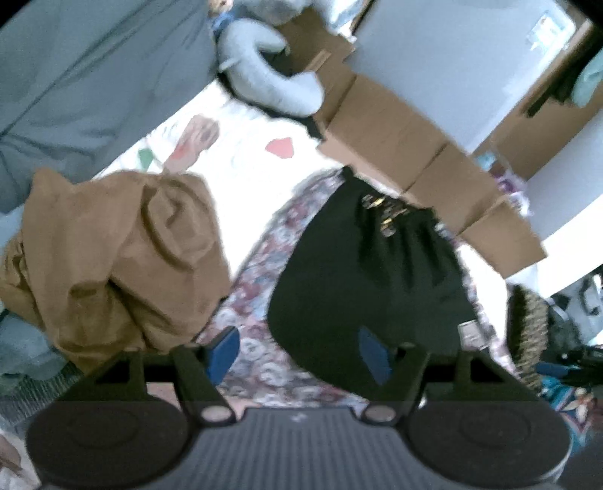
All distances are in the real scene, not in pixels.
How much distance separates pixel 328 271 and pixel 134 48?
0.536 m

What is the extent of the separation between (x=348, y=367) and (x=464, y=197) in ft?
1.790

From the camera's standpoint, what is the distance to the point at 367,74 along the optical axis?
0.619 metres

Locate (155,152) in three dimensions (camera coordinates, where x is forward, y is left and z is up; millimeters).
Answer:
(485, 299, 208)

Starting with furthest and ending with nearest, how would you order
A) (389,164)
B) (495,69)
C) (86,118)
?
(389,164) > (495,69) > (86,118)

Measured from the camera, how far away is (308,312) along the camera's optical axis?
44.0 cm

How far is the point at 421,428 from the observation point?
0.153ft

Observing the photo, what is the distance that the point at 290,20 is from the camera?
51.9cm

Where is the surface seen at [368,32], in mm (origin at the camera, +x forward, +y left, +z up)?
(531, -177, 578)

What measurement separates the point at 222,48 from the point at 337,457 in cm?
67.0

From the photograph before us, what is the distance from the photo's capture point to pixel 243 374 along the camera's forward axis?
1.156 feet

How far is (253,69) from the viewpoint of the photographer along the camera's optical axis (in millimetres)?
473

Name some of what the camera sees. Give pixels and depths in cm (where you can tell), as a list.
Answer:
- crumpled brown garment [121,256]: 26.0 cm
- floral cloth [256,287]: 43.5 cm
- grey garment [94,68]
- white patterned sheet [241,158]: 52.4 cm
- grey neck pillow [264,75]: 47.7 cm
- shorts [362,279]: 51.3 cm

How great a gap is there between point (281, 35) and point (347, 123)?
316mm

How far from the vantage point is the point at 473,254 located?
2.304 ft

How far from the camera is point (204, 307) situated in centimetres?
35.1

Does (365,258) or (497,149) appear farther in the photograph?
(497,149)

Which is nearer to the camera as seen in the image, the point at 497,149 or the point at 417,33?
the point at 417,33
